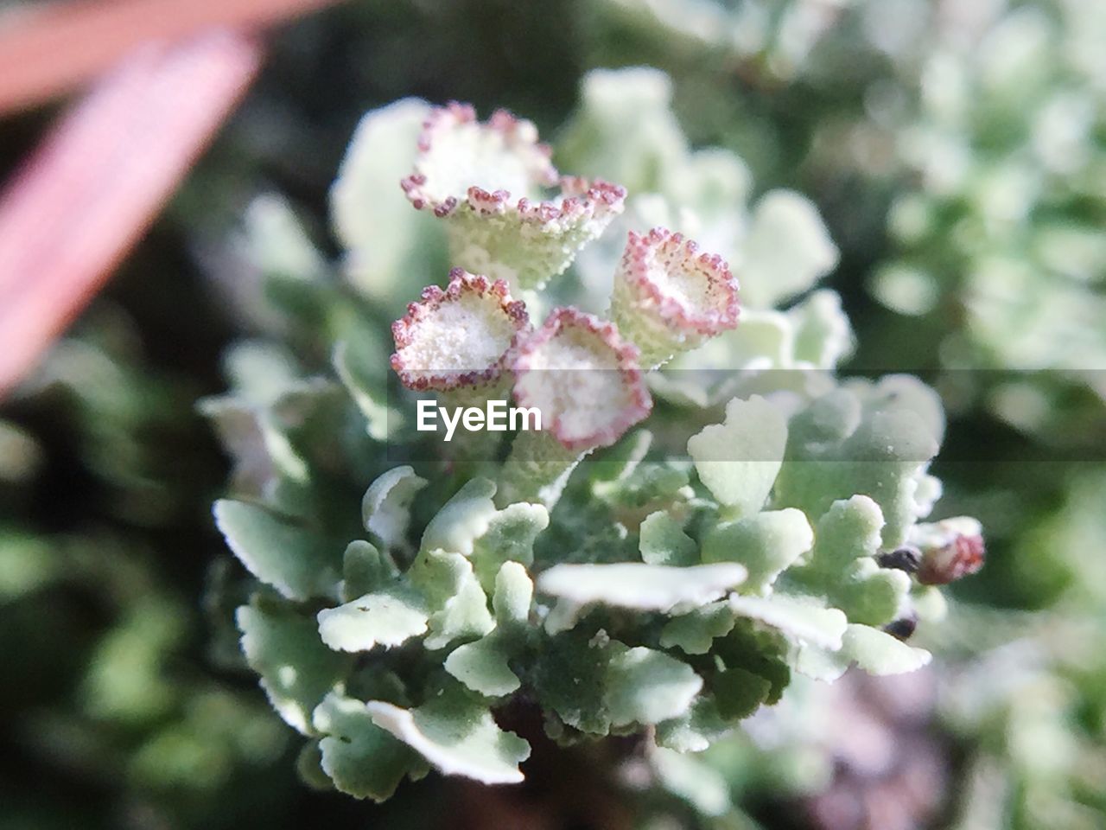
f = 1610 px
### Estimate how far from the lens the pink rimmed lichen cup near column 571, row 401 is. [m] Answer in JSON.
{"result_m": 0.044}

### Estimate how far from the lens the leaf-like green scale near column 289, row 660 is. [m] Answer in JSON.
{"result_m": 0.049}

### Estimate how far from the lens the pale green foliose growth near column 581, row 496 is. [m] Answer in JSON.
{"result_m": 0.051}

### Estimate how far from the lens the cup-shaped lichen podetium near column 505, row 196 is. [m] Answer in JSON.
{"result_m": 0.046}

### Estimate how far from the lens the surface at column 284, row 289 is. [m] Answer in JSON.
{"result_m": 0.062}

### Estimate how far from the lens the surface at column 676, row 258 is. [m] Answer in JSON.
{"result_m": 0.046}

